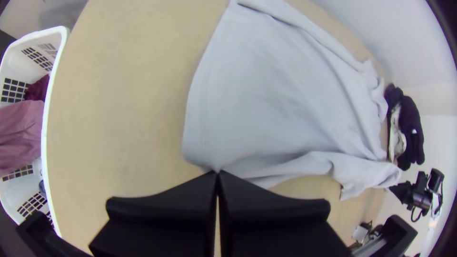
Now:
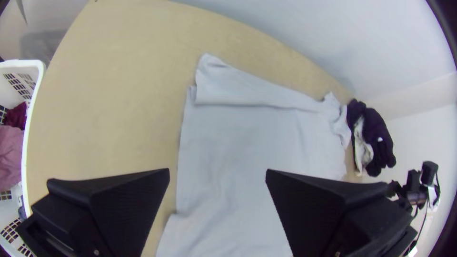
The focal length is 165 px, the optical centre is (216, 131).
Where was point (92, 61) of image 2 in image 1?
[124, 18]
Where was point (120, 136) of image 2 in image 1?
[159, 96]
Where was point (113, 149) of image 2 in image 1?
[150, 110]
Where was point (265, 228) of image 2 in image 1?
hidden
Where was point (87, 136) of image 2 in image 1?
[118, 97]
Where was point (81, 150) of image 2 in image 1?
[111, 113]
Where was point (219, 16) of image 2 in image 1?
out of view
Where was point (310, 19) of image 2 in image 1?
out of view
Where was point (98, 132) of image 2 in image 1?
[132, 92]
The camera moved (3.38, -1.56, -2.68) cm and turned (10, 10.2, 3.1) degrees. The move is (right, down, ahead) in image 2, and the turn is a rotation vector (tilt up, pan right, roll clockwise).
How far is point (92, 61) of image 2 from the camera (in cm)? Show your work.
Same point in image 1: (124, 18)
Lens distortion: too large to triangulate
Depth by eye ≈ 22.3 cm
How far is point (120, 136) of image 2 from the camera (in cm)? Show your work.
Same point in image 1: (159, 96)
Lens distortion: too large to triangulate
Depth by eye ≈ 23.4 cm
